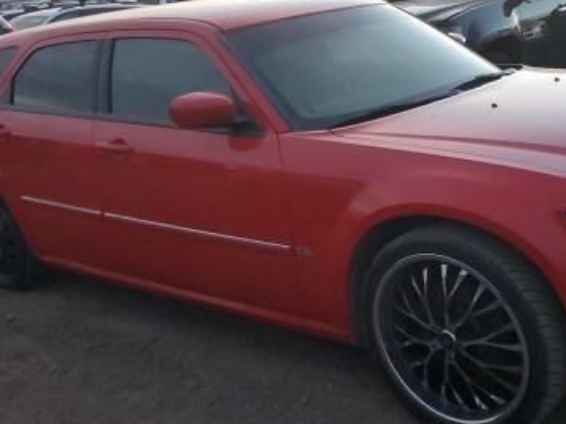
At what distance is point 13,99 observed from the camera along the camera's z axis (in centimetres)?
484

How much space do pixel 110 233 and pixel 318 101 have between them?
53.4 inches

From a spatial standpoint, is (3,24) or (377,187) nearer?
(377,187)

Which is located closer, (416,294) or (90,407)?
(416,294)

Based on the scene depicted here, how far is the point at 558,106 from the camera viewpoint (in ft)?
11.1

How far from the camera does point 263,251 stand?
11.6 feet

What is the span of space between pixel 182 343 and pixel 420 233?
172 centimetres

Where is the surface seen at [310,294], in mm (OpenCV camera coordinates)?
(111, 334, 3449)

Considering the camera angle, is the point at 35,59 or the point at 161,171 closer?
the point at 161,171

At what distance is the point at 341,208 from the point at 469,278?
58 cm

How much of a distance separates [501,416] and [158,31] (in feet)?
7.69

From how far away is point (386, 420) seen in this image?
10.9ft

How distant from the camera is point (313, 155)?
3290mm

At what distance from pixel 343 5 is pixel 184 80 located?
0.96m

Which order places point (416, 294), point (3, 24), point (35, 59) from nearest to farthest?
point (416, 294), point (35, 59), point (3, 24)

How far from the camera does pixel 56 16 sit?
14459 millimetres

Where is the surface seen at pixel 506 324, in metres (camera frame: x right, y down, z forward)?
(0.77, 0.39, 2.86)

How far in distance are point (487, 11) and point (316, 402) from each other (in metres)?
5.19

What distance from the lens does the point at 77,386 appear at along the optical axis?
4.00 metres

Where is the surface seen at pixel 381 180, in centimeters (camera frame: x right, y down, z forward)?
(36, -11, 308)

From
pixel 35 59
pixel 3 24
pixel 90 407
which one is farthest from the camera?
pixel 3 24

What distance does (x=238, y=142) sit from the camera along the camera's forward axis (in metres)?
3.53

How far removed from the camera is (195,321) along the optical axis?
4.51 meters
